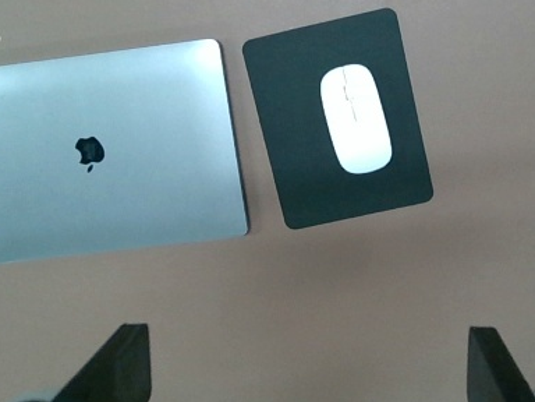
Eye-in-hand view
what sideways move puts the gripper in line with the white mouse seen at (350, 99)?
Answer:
0.016 m right
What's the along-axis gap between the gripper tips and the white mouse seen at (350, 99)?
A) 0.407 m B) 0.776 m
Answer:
A
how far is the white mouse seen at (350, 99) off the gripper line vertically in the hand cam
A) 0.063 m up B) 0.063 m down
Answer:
A
